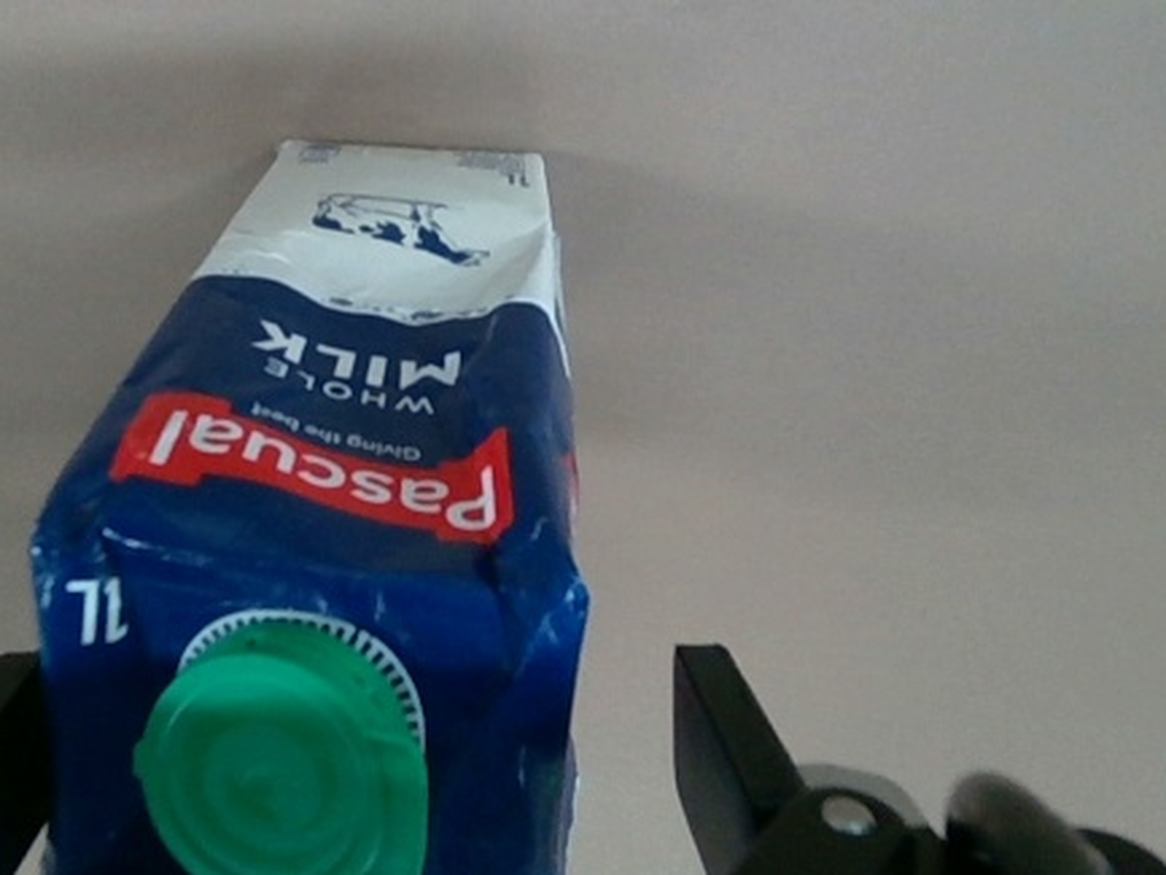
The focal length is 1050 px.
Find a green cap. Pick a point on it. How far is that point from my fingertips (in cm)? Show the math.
Where the fingertips would meet: at (365, 663), depth ≈ 16.4 cm
Green cap: at (281, 771), depth ≈ 11.7 cm
Forward = object depth - fingertip depth = 11.7 - 16.4 = -4.7 cm
Right of the fingertips ≈ -0.6 cm
Down from the fingertips ≈ -0.5 cm
Total distance = √(forward² + right² + down²) = √((-4.7)² + (-0.6)² + (-0.5)²) = 4.8 cm
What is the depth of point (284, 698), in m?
0.116
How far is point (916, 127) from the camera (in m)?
0.295
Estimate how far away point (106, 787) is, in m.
0.128
